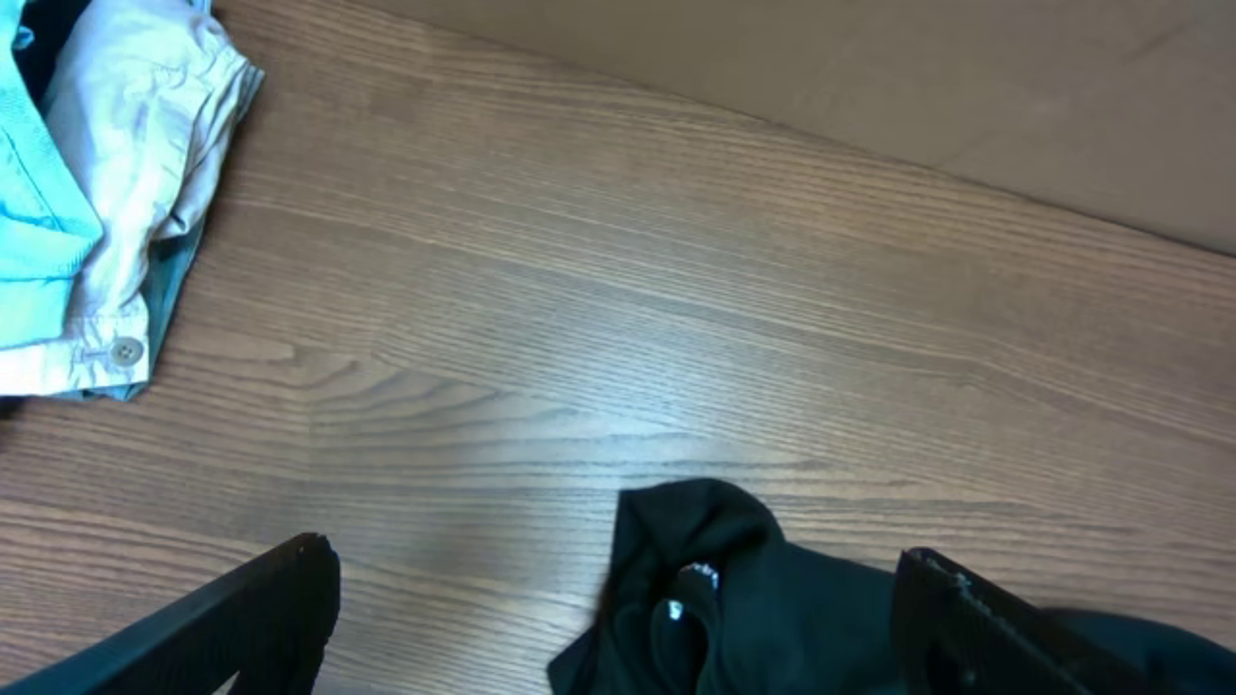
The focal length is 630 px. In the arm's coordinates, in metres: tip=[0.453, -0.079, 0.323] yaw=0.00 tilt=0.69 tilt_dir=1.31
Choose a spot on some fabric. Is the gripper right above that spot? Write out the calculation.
Fabric: pixel (736, 614)
Going straight down, the gripper lands at: (513, 498)
Error right in the image ≈ 0.147 m
Error up in the image ≈ -0.074 m
Image right, in the arm's axes = (cos(yaw), sin(yaw)) = (cos(0.00), sin(0.00)) = (1.000, 0.000)
Image up, in the arm's axes = (-sin(yaw), cos(yaw)) = (0.000, 1.000)
Move = error right × image right + error up × image up = 0.147 × (1.000, 0.000) + (-0.074) × (0.000, 1.000) = (0.147, -0.074) m
New position = tip + move = (0.453, -0.079) + (0.147, -0.074) = (0.600, -0.153) m
Length of the move = √(0.147² + (-0.074)²) = 0.165 m
Lined up (within 0.02 m)? 0.165 ≥ 0.02, so no
